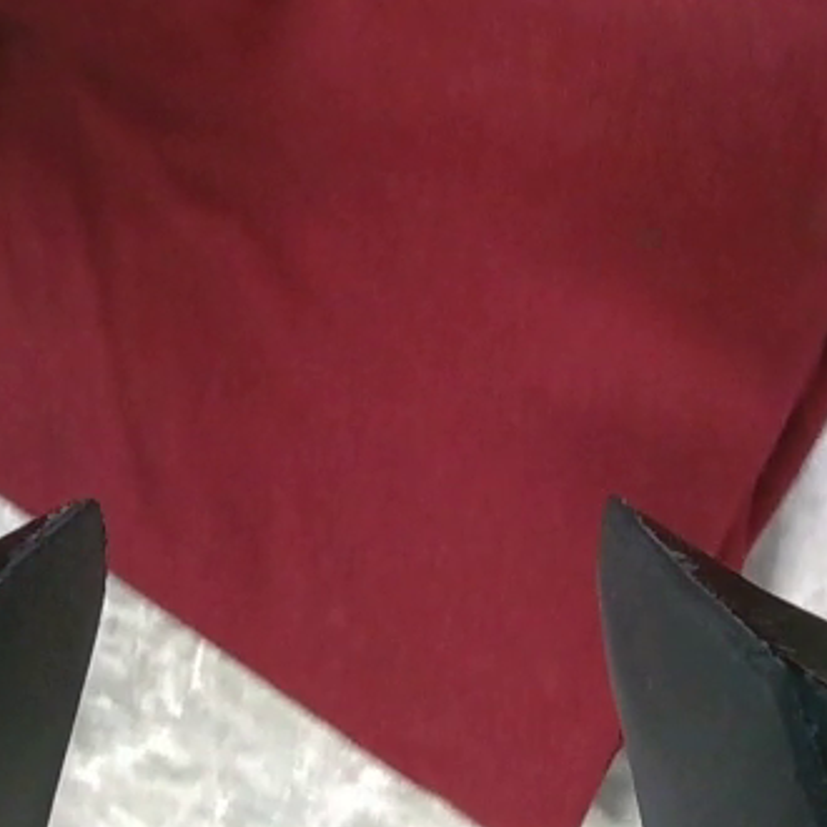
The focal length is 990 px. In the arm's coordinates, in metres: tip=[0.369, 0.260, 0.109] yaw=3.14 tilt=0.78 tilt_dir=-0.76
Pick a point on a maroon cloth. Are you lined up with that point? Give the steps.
Maroon cloth: pixel (392, 184)
Where the gripper would land, going straight down: (557, 392)
Gap right in the image ≈ -0.040 m
Gap up in the image ≈ 0.038 m
Image right, in the arm's axes = (cos(yaw), sin(yaw)) = (cos(3.14), sin(3.14)) = (-1.000, 0.002)
Image up, in the arm's axes = (-sin(yaw), cos(yaw)) = (-0.002, -1.000)
Move = gap right · image right + gap up · image up = -0.040 · (-1.000, 0.002) + 0.038 · (-0.002, -1.000) = (0.040, -0.038) m
Goal = tip + move = (0.369, 0.260) + (0.040, -0.038) = (0.409, 0.222) m
Length of the move = √(0.040² + (-0.038)²) = 0.055 m
Lined up (within 0.02 m)? 0.055 ≥ 0.02, so no
